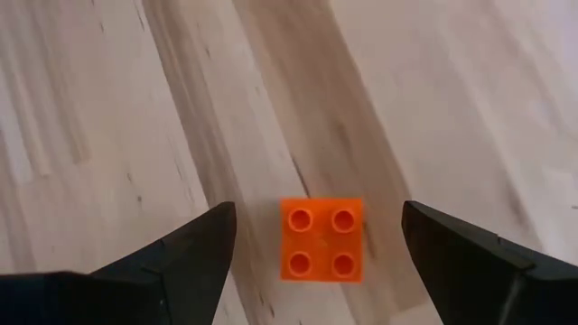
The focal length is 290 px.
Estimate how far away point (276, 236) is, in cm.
13.1
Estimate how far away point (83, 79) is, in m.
0.146
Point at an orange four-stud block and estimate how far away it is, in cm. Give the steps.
Pixel: (322, 239)
Endpoints: (322, 198), (322, 282)
Apparent size = 282 − 198 = 84 px
Actual size ≈ 3.1 cm
Depth = focal length × actual size / apparent size = 290 × 3.1 / 84 = 10.7 cm
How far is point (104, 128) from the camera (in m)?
0.142
